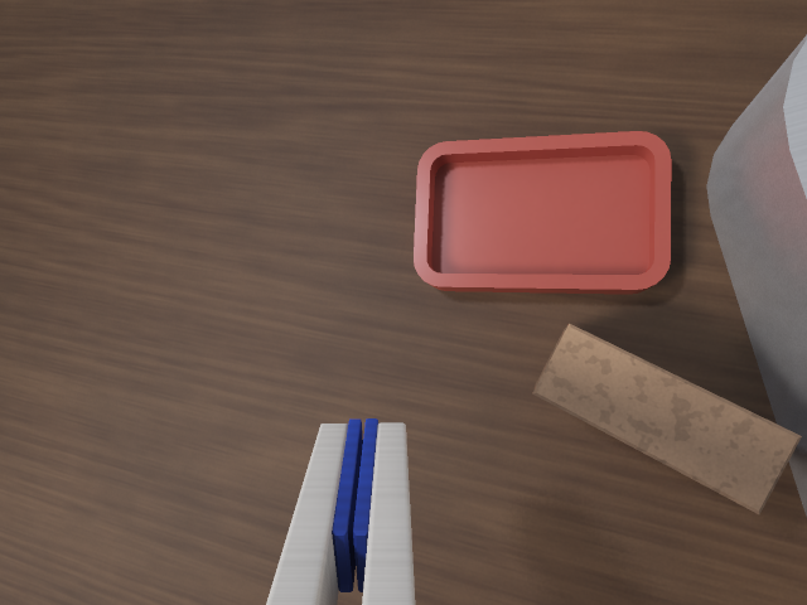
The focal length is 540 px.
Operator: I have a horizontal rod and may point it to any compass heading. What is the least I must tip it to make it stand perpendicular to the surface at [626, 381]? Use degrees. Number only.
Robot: 90
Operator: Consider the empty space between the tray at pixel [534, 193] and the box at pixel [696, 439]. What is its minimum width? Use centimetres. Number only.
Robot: 1.2
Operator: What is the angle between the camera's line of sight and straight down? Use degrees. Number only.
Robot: 15
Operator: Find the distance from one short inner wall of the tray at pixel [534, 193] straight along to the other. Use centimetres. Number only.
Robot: 6.7
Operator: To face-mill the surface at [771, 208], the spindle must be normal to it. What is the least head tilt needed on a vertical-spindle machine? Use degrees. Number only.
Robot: 90
